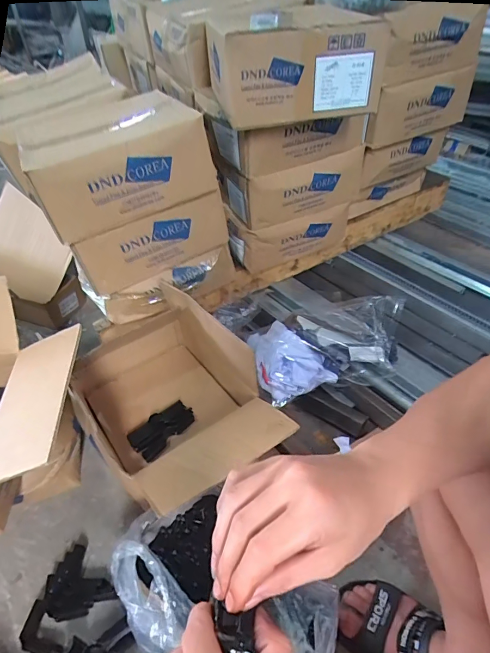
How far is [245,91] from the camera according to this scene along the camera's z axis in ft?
2.15

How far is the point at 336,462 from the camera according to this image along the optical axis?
30.1 centimetres

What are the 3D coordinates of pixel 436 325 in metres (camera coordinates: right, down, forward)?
(0.496, -0.002, 1.021)

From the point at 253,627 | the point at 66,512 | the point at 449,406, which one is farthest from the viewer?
the point at 66,512

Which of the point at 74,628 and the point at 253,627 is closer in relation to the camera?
the point at 253,627

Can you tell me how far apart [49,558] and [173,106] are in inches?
33.93

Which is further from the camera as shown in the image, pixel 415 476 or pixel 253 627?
pixel 415 476

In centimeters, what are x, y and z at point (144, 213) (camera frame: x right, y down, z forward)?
(-18.5, -20.8, 72.5)

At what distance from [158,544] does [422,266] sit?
988 millimetres

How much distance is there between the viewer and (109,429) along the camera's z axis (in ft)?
2.71

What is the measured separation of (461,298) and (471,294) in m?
0.03

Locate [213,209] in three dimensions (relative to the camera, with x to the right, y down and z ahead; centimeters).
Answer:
(-6.4, -23.9, 80.4)

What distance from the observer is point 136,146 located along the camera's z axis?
64.2cm

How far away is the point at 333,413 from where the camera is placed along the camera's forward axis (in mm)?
844

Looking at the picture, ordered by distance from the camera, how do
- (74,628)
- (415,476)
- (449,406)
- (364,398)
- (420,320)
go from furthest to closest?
1. (420,320)
2. (364,398)
3. (74,628)
4. (449,406)
5. (415,476)

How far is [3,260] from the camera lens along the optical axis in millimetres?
1107

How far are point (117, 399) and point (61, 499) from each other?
223 mm

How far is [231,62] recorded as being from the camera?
63.1 centimetres

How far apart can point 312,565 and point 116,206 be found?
0.62m

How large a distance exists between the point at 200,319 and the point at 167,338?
20.0 cm

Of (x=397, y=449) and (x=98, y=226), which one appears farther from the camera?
(x=98, y=226)

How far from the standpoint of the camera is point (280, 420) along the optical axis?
0.67 m

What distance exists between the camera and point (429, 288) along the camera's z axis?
1096 mm
